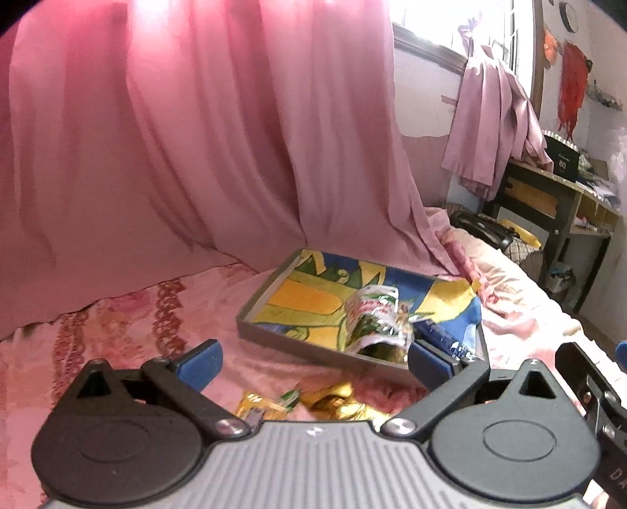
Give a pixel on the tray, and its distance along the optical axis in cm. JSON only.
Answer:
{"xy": [251, 309], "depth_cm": 43.1}

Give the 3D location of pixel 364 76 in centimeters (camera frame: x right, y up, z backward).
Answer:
(10.6, 42.9, -52.5)

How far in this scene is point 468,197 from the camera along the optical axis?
93.3 cm

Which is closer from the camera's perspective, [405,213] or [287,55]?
[287,55]

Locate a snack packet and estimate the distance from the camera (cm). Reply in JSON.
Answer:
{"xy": [374, 313], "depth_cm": 40.6}

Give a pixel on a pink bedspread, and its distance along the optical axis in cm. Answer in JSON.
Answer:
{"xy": [129, 313], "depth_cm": 38.9}

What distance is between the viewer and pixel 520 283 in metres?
0.506

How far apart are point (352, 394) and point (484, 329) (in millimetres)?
290

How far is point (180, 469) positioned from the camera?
0.043 metres

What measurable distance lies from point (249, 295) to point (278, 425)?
44.1cm

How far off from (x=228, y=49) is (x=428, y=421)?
0.638 metres

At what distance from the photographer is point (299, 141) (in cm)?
55.9

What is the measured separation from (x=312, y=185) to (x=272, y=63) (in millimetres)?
289

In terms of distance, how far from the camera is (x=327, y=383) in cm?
35.6

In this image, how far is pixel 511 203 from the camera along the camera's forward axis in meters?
0.857

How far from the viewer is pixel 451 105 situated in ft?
2.390

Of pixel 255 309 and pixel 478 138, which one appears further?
pixel 478 138

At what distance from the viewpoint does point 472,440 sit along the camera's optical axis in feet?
0.165

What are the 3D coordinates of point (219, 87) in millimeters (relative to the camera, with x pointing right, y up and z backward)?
(-185, 356, -455)

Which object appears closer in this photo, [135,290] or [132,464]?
[132,464]
